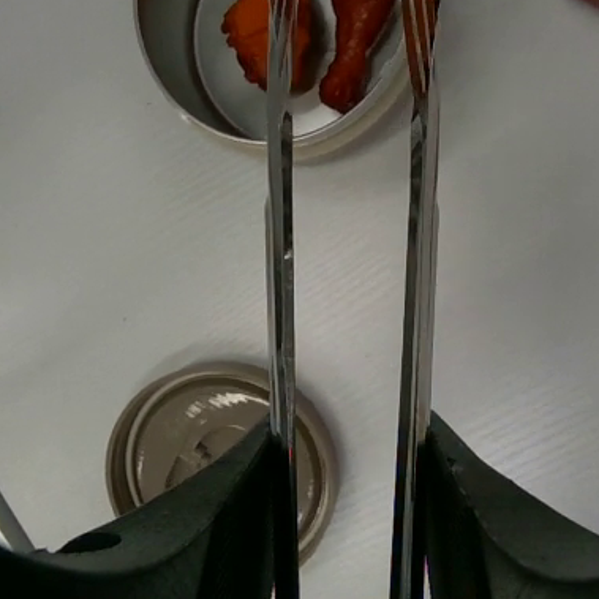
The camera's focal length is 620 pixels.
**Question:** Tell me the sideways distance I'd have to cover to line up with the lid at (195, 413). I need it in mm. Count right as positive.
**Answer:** -81

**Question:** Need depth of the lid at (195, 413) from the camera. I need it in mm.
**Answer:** 311

